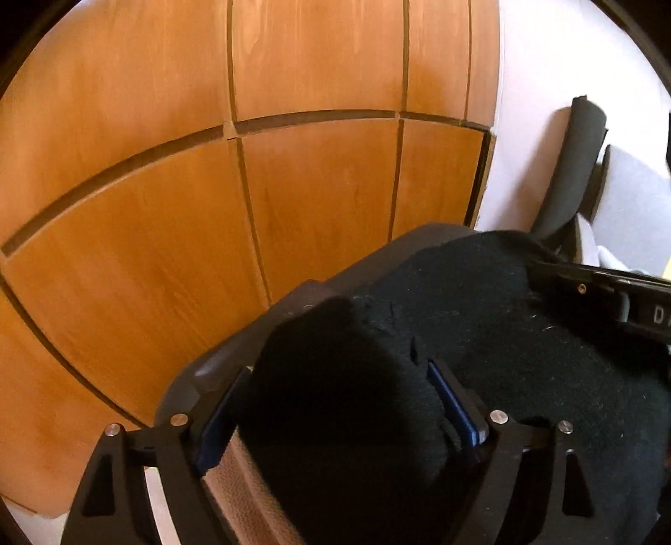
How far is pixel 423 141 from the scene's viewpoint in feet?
1.727

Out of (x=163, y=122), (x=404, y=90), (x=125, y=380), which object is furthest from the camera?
(x=404, y=90)

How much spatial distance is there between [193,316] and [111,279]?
15.9 cm

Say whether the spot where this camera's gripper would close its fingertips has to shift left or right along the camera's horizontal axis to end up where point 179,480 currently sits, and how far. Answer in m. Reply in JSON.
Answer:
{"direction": "left", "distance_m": 0.037}

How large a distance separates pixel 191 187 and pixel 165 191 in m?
0.038

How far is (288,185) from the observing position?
39.2cm

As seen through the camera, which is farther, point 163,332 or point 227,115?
point 163,332

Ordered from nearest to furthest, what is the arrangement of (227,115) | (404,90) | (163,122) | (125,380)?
(163,122), (227,115), (125,380), (404,90)

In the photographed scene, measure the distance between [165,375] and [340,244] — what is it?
0.442 metres

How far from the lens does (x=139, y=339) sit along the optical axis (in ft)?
1.069

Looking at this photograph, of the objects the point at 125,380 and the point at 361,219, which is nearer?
the point at 125,380

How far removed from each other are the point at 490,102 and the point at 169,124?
1119 millimetres

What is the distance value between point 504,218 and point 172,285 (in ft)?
4.217

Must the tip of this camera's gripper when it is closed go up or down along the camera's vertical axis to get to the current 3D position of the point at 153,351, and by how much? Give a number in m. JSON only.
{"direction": "down", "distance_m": 0.063}

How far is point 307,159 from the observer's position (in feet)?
1.269

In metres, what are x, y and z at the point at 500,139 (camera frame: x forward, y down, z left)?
(0.828, -0.687, -0.741)

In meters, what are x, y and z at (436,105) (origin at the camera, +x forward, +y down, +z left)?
(0.505, -0.492, -0.265)

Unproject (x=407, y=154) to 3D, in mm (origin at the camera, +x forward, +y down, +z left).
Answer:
(519, -319, -167)

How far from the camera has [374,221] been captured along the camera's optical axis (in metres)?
0.583

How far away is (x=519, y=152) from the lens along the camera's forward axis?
2.585 feet

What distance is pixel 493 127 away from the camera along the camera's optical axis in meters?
0.818

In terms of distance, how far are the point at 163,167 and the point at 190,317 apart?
0.243m

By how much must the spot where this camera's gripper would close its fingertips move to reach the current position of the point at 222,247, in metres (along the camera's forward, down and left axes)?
(0.239, -0.107, 0.172)

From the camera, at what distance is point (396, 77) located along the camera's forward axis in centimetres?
38.8

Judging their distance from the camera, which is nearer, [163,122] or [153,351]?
[163,122]

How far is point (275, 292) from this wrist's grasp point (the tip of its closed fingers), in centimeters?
38.5

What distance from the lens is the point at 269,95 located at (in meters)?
0.286
